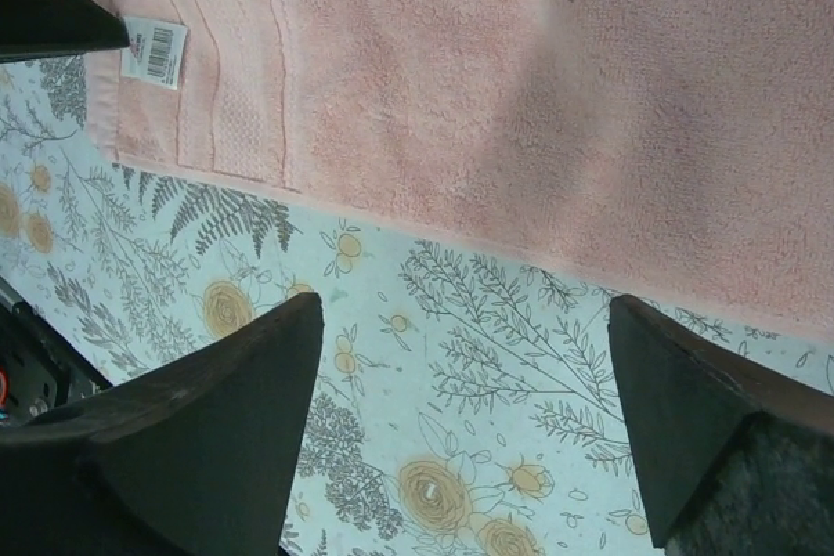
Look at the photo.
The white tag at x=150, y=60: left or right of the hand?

left

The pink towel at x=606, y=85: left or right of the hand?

right

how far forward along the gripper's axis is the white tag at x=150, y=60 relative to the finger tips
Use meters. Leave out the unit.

0.171

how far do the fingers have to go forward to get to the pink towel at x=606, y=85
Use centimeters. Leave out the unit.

8.9

